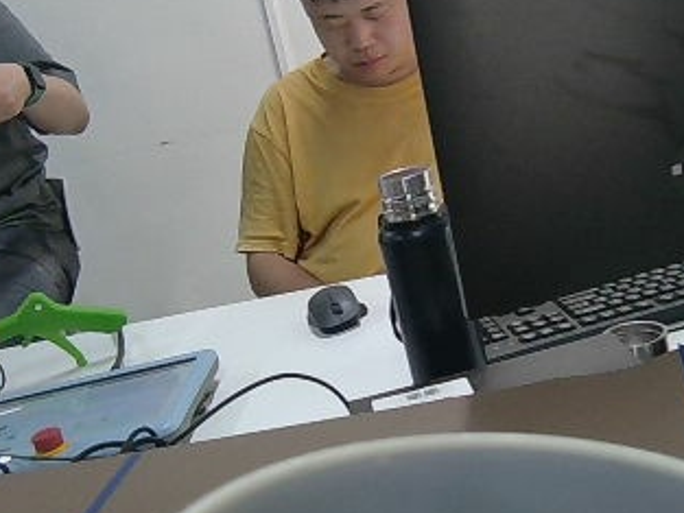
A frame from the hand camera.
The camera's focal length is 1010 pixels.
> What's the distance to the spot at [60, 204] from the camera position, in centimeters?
196.4 centimeters
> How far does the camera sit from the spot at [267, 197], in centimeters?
172.1 centimeters
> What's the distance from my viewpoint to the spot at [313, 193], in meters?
1.679 meters
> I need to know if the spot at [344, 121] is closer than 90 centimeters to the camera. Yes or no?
No
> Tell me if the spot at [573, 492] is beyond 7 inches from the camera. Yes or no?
No
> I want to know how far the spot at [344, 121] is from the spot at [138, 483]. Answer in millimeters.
1054 millimeters
